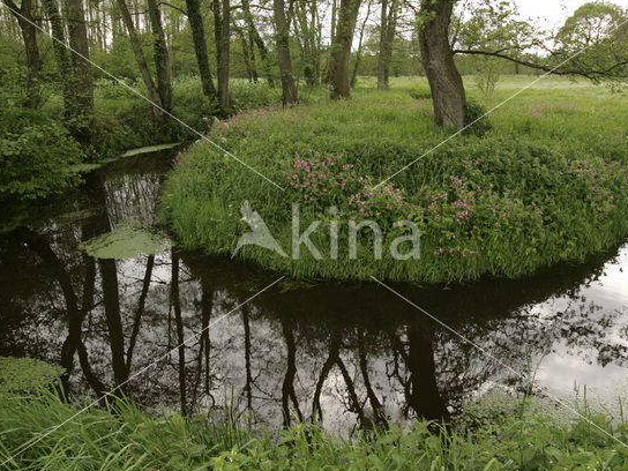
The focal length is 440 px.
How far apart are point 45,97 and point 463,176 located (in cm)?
999

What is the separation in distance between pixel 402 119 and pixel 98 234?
6993 millimetres

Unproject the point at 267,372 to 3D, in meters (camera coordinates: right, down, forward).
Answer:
(-0.48, 1.41, 4.51)

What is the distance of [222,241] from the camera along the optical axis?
7371 mm

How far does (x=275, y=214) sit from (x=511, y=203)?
12.0 ft

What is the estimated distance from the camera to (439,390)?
4.14 m

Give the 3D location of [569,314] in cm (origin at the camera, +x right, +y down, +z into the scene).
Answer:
(320, 99, 536)

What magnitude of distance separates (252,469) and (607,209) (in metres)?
6.94

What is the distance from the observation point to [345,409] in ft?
13.1

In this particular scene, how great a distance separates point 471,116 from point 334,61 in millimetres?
7727

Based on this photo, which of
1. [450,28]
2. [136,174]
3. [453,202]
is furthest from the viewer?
[136,174]

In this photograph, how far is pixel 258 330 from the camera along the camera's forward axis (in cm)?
529

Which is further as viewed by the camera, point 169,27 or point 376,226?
point 169,27

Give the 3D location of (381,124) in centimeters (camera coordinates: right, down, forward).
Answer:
(153, -251, 975)

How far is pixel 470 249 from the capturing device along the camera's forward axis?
6.16m

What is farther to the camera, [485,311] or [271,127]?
[271,127]

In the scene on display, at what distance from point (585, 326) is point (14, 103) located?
420 inches

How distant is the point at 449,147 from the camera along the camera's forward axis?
7.36 metres

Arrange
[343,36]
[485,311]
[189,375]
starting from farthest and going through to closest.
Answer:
[343,36], [485,311], [189,375]

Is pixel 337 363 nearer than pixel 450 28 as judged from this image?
Yes

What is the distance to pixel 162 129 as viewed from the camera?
16.2m

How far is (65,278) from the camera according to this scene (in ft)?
21.8

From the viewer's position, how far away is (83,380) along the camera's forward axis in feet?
14.5
